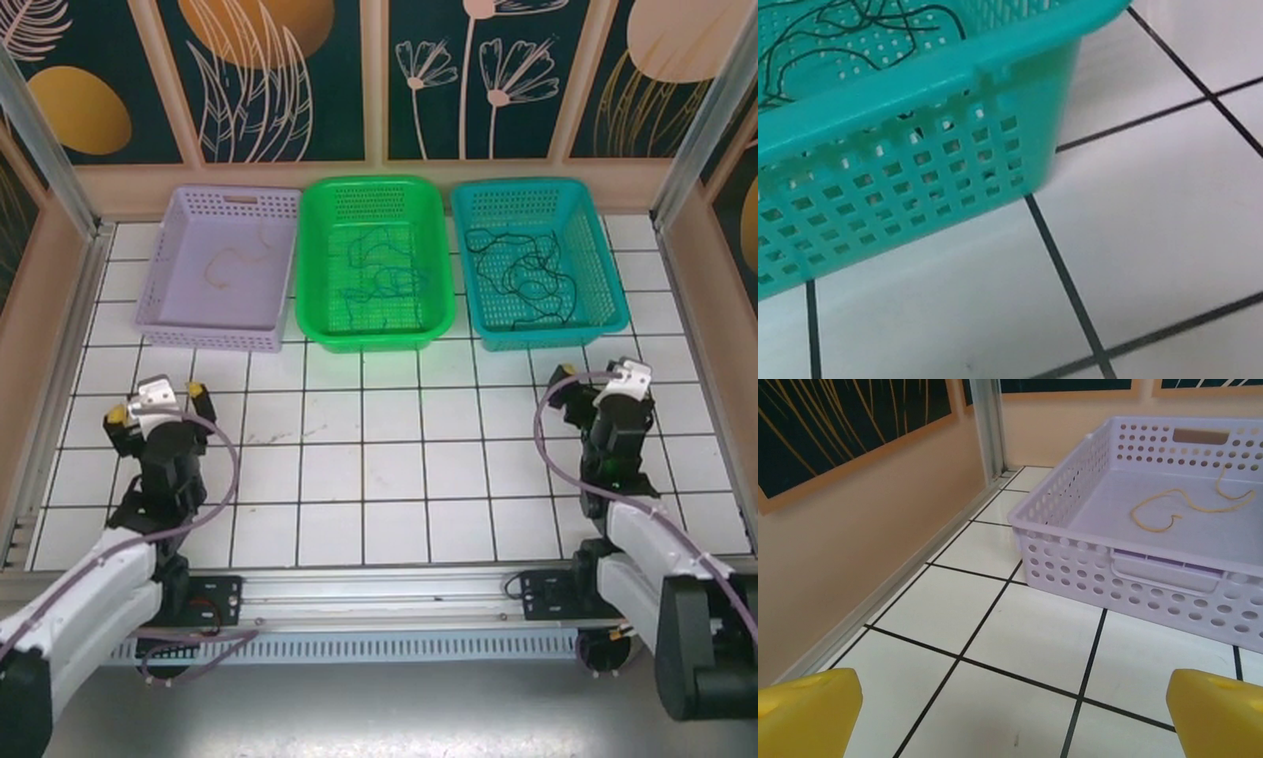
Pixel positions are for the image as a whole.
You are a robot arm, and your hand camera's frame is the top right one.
Q: Is the teal basket located at <892, 180> rightward of where the gripper currently is? (yes/no)
A: no
Q: how far till the fingertips are even with the teal basket located at <892, 180>
Roughly is fine. Tell me briefly.
A: Something like 11 centimeters.
